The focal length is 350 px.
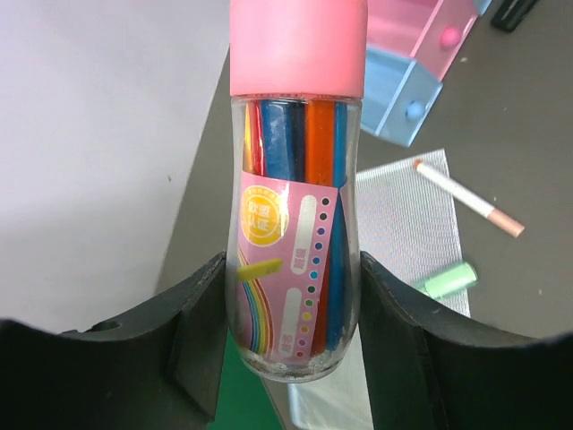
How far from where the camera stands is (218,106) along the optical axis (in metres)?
0.619

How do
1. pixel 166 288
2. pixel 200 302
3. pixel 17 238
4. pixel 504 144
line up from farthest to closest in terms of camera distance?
pixel 166 288 > pixel 17 238 > pixel 504 144 > pixel 200 302

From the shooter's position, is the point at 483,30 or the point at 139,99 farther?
the point at 139,99

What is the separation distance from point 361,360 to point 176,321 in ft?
1.265

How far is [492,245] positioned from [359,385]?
0.225 metres

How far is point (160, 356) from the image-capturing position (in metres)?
0.070

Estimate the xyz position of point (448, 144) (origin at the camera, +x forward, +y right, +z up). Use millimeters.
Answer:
(367, 167, 75)

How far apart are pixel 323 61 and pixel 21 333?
0.085m

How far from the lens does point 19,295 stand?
54.2 centimetres

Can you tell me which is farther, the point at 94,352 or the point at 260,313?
the point at 260,313

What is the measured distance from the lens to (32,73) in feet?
1.437

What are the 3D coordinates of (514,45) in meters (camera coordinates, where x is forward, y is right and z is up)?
(0.333, 0.215, 0.164)

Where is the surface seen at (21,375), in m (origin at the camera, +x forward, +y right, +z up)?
(0.040, -0.031, -0.018)

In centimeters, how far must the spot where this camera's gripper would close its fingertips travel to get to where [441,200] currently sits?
27.3

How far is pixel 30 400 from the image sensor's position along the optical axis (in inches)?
1.61

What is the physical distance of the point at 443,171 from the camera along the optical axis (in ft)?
1.212

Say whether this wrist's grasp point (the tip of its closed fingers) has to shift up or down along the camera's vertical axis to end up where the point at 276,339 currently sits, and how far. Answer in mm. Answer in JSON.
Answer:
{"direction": "down", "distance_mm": 20}

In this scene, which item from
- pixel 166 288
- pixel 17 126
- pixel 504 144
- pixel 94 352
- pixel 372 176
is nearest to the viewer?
pixel 94 352

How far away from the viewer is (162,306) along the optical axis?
8.8 cm

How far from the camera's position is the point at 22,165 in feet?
1.549

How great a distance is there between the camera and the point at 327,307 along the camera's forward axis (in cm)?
11.1

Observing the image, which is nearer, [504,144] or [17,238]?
[504,144]

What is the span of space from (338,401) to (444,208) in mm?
270

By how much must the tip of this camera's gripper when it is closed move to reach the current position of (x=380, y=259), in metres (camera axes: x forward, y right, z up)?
(0.262, 0.104, -0.032)

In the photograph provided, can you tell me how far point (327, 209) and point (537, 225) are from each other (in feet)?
0.984

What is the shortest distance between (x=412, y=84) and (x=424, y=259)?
0.181 metres

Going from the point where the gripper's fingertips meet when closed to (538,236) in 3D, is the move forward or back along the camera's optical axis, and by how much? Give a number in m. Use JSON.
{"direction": "forward", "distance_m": 0.164}
